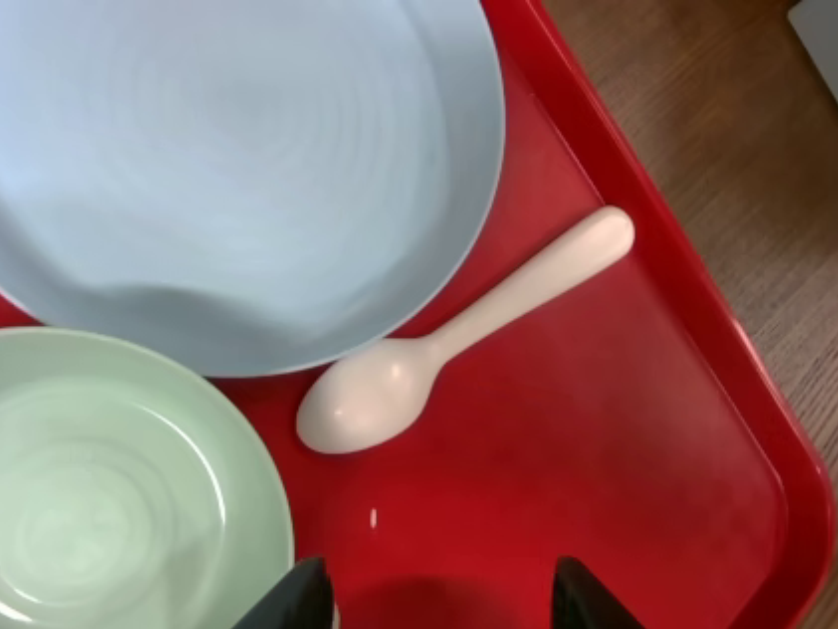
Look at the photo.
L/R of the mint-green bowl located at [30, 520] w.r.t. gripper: left
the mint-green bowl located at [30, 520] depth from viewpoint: 19 centimetres
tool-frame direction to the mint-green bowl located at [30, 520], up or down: down
